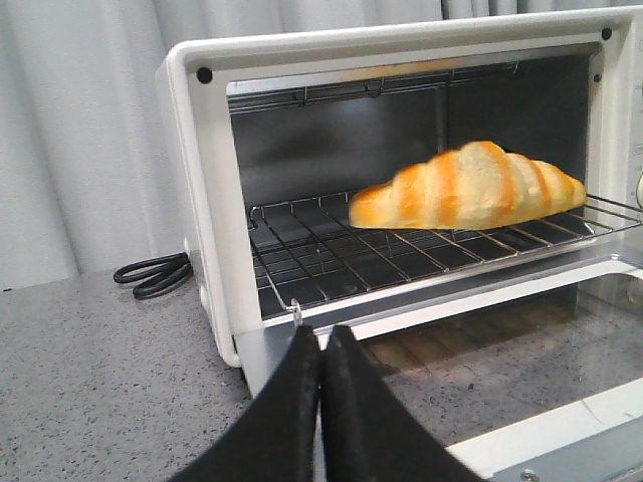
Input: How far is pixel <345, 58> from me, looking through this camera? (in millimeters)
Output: Approx. 274 mm
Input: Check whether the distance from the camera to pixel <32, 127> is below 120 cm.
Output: Yes
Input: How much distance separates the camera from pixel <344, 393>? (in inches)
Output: Approx. 3.2 in
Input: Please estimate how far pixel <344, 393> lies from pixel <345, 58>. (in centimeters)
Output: Approx. 22.6 cm
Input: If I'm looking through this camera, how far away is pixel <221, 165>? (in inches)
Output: Approx. 10.3 in
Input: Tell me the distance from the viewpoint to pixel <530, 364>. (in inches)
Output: Approx. 11.7 in
